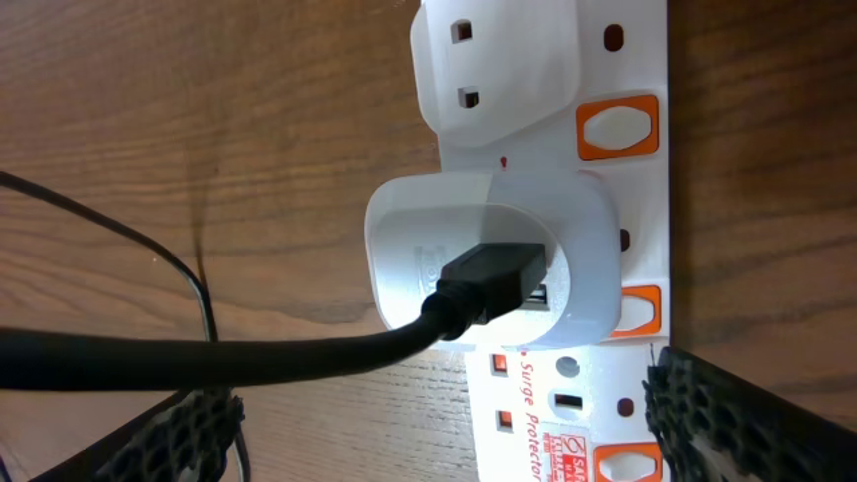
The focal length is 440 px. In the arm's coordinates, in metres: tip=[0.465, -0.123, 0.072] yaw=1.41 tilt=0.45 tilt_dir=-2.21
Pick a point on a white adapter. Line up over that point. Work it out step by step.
White adapter: pixel (435, 213)
Spot straight below the gripper: (460, 350)
Offset right in the picture ~ -0.007 m
Offset up in the picture ~ 0.037 m
Picture right, in the arm's axes = (cos(yaw), sin(yaw)) = (cos(1.41), sin(1.41)) = (0.160, 0.987)
Picture up, in the arm's axes = (-sin(yaw), cos(yaw)) = (-0.987, 0.160)
Move = offset right * picture right + offset up * picture up = -0.007 * (0.160, 0.987) + 0.037 * (-0.987, 0.160) = (-0.038, -0.001) m
Target = tip + move = (0.465, -0.123) + (-0.038, -0.001) = (0.427, -0.124) m
Length of the move = sqrt((-0.038)**2 + (-0.001)**2) = 0.038 m
Lined up before the move (within 0.02 m)? 0.038 >= 0.02, so no
